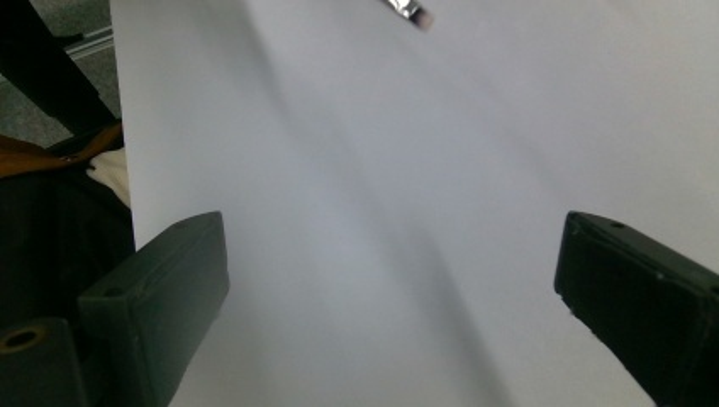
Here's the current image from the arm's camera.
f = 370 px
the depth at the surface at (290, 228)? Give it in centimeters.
Somewhere near 18.2 cm.

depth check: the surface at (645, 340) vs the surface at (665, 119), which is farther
The farther one is the surface at (665, 119).

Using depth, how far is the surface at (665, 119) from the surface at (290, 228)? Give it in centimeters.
approx 19.5 cm

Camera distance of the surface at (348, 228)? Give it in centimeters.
Approximately 17.9 cm.

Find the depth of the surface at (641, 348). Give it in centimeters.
Its depth is about 7.0 cm.

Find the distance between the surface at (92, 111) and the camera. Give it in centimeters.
Close to 46.1 cm.

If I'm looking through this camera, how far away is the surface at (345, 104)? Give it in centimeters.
Close to 20.3 cm.

